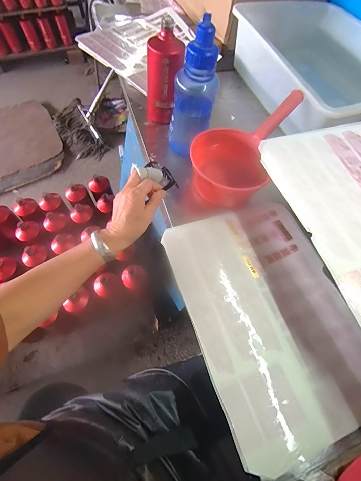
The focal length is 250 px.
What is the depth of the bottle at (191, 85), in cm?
50.9
